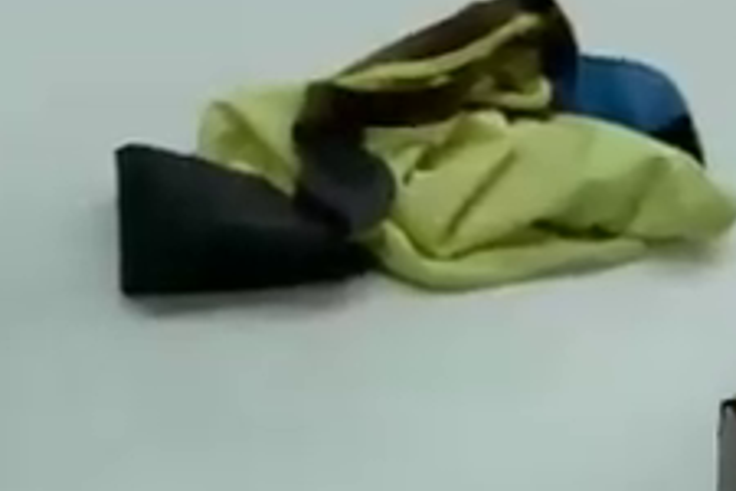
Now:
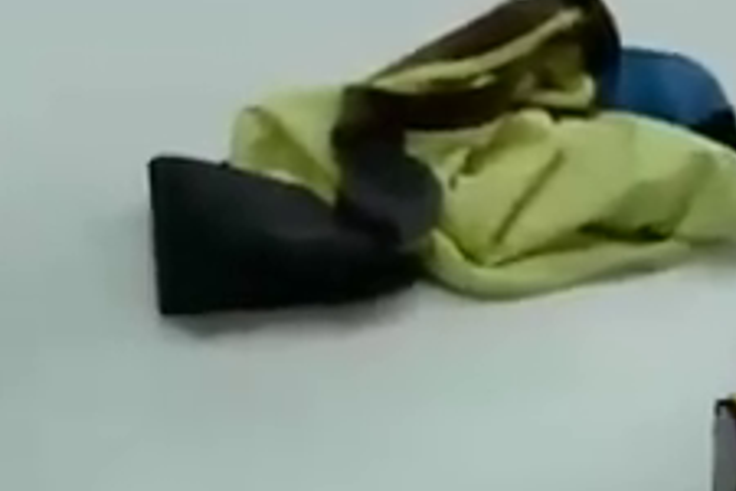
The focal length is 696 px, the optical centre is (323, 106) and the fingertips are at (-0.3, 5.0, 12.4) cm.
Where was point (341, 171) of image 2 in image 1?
[301, 164]
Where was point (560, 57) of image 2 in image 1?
[519, 60]
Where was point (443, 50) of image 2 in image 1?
[405, 51]
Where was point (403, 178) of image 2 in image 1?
[359, 171]
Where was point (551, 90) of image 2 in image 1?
[508, 91]
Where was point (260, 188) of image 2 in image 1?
[223, 179]
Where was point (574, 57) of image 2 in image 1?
[532, 60]
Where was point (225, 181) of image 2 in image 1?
[190, 172]
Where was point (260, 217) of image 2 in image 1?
[222, 208]
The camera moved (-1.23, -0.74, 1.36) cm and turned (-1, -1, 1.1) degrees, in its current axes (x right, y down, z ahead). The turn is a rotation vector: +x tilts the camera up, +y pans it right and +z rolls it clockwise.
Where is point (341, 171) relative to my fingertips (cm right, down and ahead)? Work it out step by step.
Same point in image 1: (301, 164)
Lens distortion: small
With the camera's turn undone = (301, 164) rotated by (1, 1, -1.1) degrees = (314, 152)
Disparity in x = 314 − 341 = -27 px
Pixels from centre = 314 − 323 = -9 px
Depth = (focal length × move right − pixels from centre × move ahead) ÷ disparity = (696 × (-1.23) − (-9) × 1.36) ÷ (-27) = (-856.08 − (-12.24)) ÷ (-27) = -843.84 ÷ (-27) = 31.3 cm
Right of the camera = (x − centre x) × depth ÷ focal length = (341 − 323) × 31.3 ÷ 696 = 0.8 cm
Down from the camera = (y − centre y) × depth ÷ focal length = (171 − 106) × 31.3 ÷ 696 = 2.9 cm
From the fingertips = (right, down, depth) − fingertips = (0.8, 2.9, 31.3) − (-0.3, 5.0, 12.4) = (1.1, -2.1, 18.9) cm
If I closed now, would that point be between the fingertips? no
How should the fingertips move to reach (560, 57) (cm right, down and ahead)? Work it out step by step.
Same point in image 1: (519, 60)
Lens distortion: too large to triangulate
Estimated depth ≈ 34.0 cm
Right of the camera ≈ 12.1 cm
Down from the camera ≈ -2.5 cm
From the fingertips = (right, down, depth) − fingertips = (12.1, -2.5, 34.0) − (-0.3, 5.0, 12.4) = (12.4, -7.5, 21.6) cm
If I closed now, would that point be between the fingertips? no
